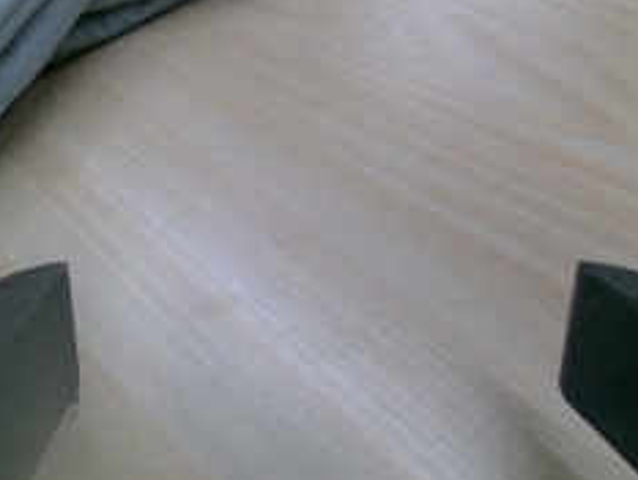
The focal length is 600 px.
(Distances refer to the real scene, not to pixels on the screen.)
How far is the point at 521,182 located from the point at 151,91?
10.9 centimetres

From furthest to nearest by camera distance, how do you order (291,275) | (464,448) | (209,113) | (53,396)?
(209,113), (291,275), (464,448), (53,396)

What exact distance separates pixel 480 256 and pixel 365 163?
0.128 feet

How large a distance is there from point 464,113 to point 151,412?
0.113m

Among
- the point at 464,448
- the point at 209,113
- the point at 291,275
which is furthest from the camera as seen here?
the point at 209,113

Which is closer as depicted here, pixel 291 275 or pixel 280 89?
pixel 291 275

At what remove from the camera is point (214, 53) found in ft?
0.620

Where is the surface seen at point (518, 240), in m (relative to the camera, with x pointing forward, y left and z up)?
(0.143, -0.046, 0.000)

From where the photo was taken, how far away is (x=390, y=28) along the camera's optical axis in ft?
0.628

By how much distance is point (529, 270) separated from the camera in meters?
0.138

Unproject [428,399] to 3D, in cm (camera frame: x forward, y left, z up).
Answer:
(12.1, -2.2, -3.2)

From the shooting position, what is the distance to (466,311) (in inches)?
5.20

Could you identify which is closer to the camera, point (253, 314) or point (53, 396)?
point (53, 396)

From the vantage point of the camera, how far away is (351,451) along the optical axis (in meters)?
0.115

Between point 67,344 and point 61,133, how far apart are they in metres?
0.103

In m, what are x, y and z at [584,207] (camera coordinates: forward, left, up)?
(0.148, -0.063, 0.008)

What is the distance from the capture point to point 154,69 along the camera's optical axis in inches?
7.33

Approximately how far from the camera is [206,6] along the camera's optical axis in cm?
20.5

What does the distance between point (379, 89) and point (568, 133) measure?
0.052 m

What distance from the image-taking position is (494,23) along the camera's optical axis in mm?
192

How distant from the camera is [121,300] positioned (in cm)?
13.7

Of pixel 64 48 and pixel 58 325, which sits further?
pixel 64 48

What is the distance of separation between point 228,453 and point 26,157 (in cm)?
10.8
